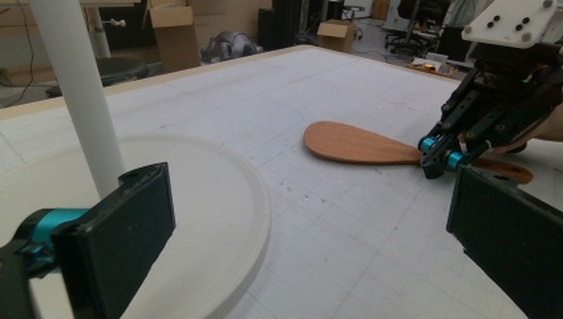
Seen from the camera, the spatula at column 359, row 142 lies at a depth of 0.318 m.
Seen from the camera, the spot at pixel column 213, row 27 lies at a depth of 2.881 m.
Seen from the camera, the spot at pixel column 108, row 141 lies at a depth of 0.168 m.
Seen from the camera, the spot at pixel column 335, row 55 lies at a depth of 0.750 m.
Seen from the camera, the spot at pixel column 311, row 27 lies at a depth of 3.902 m.
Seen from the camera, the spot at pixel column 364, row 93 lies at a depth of 0.496 m.
